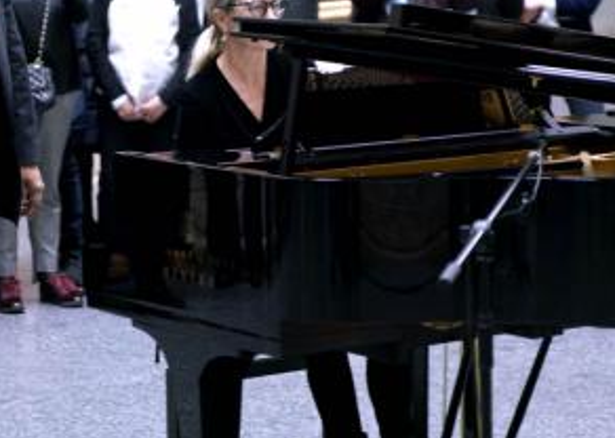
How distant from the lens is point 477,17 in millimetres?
5032

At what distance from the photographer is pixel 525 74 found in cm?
453

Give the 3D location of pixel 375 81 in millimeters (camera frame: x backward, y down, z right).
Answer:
(-5258, -361, 179)

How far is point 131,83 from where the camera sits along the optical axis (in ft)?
28.6

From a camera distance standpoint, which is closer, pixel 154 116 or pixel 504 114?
pixel 504 114

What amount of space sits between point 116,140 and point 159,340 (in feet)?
12.9

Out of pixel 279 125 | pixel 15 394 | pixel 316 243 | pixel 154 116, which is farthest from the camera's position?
pixel 154 116

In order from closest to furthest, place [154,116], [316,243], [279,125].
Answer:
[316,243]
[279,125]
[154,116]

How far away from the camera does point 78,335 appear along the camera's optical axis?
8.06 metres

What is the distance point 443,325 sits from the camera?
461cm

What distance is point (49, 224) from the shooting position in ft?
29.1

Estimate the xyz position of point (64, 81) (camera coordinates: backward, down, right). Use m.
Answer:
(-8.76, -0.60, -1.07)

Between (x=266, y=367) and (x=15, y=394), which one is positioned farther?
(x=15, y=394)

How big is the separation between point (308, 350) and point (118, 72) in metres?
4.26

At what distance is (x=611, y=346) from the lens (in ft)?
26.4

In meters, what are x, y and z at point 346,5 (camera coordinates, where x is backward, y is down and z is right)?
(-12.67, -1.35, 0.25)

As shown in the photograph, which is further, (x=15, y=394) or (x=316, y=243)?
(x=15, y=394)

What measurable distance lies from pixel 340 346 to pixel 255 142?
0.65 meters

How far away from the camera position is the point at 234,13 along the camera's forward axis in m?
5.73

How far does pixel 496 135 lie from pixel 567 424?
1.62 m

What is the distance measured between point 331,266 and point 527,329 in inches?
21.6

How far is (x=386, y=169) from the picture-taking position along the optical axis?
16.6 ft

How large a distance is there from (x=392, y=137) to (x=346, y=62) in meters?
0.66
